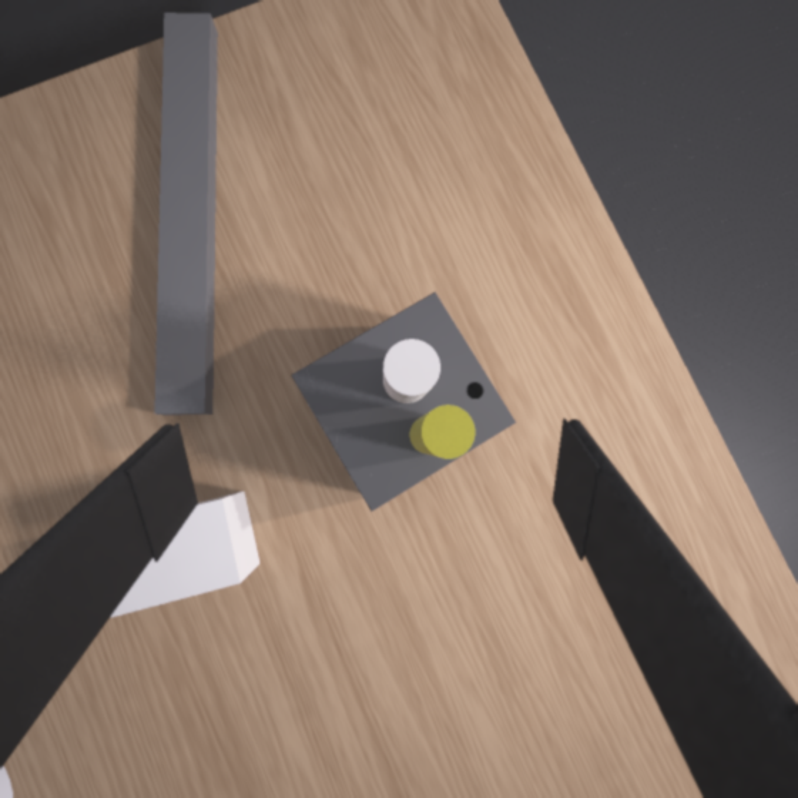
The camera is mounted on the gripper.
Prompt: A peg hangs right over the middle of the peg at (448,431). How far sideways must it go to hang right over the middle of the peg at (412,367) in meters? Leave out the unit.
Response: 0.029

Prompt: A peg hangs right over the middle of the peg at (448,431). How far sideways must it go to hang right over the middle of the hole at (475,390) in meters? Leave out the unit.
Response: 0.032

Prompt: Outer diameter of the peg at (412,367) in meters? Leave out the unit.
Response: 0.023

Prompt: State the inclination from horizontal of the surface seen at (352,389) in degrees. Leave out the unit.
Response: 0

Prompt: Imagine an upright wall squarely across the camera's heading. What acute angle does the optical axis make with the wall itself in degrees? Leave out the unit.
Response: 6

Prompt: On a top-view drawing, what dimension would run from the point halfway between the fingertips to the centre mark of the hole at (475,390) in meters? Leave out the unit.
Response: 0.057

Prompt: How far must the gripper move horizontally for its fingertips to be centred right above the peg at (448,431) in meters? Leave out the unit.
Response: 0.027

